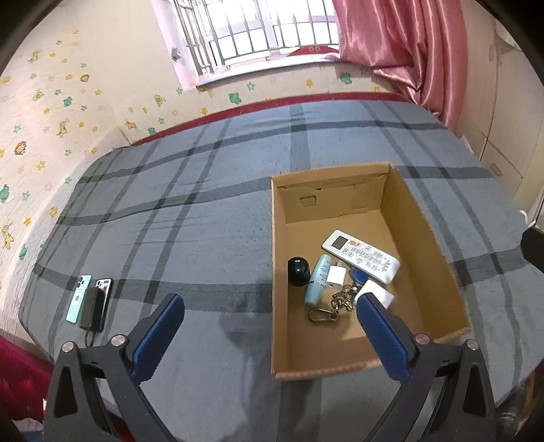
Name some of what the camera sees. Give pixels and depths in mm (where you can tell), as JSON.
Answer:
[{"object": "light blue tube", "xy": [317, 279], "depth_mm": 305}, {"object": "blue fob", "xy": [358, 276], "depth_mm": 304}, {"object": "white charger block", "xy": [378, 293]}, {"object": "white remote", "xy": [360, 255], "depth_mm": 316}, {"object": "cable", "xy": [86, 337]}, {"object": "small white plug", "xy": [337, 276], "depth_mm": 300}]

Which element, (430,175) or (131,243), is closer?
(430,175)

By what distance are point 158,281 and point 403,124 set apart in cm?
92.6

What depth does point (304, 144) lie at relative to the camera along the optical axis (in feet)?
1.974

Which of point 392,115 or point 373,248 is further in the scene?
point 392,115

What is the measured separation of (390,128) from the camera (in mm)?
584

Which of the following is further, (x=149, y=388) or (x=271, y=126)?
(x=271, y=126)

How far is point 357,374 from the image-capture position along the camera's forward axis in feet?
0.721

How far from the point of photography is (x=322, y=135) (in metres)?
0.618

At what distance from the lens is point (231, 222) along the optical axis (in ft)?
1.523

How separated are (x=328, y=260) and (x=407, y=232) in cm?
14.1

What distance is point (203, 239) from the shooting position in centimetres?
44.8

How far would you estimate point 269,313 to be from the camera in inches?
12.28

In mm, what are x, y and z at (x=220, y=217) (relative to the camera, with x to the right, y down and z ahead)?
(-113, -42, 482)

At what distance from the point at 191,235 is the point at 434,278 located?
477 millimetres

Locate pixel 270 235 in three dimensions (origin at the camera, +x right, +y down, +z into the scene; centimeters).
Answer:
(0.5, -0.1, 41.4)

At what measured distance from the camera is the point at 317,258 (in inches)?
14.00

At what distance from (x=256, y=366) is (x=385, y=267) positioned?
0.244 metres
